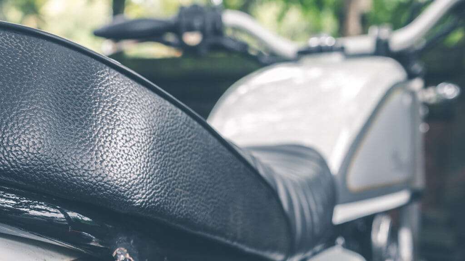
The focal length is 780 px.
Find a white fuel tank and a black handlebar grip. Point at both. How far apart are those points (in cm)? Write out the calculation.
White fuel tank: at (334, 122), depth ~ 99.7 cm
Black handlebar grip: at (136, 29), depth ~ 117.0 cm
Offset in the image plane ~ 31.1 cm
Depth offset = 117.0 - 99.7 = 17.3 cm
Straight-line distance = sqrt(offset in the image plane**2 + depth offset**2) = sqrt(31.1**2 + 17.3**2) = 35.6 cm
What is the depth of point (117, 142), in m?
0.641
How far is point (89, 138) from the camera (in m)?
0.632
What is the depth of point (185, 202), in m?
0.668
